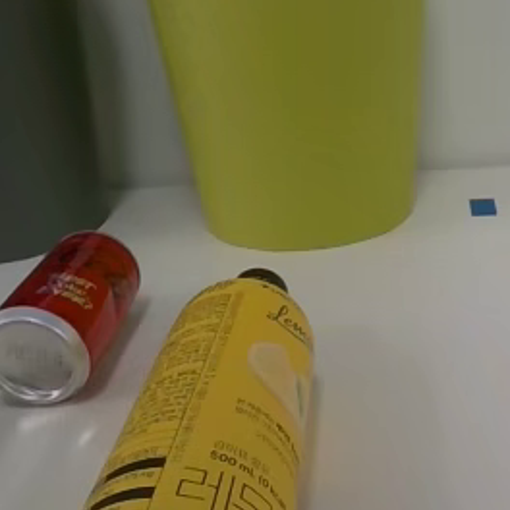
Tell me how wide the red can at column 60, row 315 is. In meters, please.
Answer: 0.052 meters
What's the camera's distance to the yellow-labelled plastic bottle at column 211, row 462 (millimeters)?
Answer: Looks like 217 millimeters.
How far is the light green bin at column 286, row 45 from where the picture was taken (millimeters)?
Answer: Estimated at 448 millimeters.
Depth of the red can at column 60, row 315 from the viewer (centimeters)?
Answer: About 34.9 centimeters.
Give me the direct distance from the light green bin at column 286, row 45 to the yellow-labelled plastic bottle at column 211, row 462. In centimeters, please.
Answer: 31.5 centimeters
